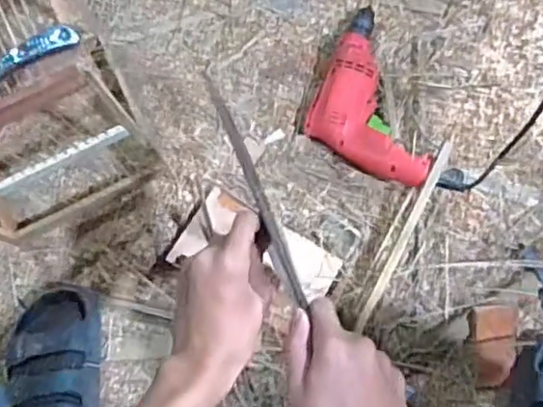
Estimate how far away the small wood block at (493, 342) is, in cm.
73.7
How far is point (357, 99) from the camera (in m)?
0.785
